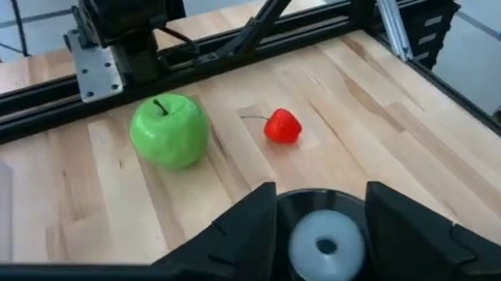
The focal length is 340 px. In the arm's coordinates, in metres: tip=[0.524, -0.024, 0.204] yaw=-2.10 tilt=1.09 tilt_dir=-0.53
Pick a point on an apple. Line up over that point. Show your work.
Apple: at (169, 128)
Spot straight below the gripper: (322, 208)
Offset right in the picture: about -0.135 m
Offset up in the picture: about 0.171 m
Picture right, in the arm's axes = (cos(yaw), sin(yaw)) = (cos(-2.10), sin(-2.10)) = (-0.505, -0.863)
Picture up, in the arm's axes = (-sin(yaw), cos(yaw)) = (0.863, -0.505)
Move = offset right * picture right + offset up * picture up = -0.135 * (-0.505, -0.863) + 0.171 * (0.863, -0.505) = (0.216, 0.030) m
New position = tip + move = (0.524, -0.024) + (0.216, 0.030) = (0.740, 0.006) m
Distance to move = sqrt(0.216^2 + 0.030^2) = 0.218 m
Lined up before the move (within 0.02 m)? 0.218 >= 0.02, so no
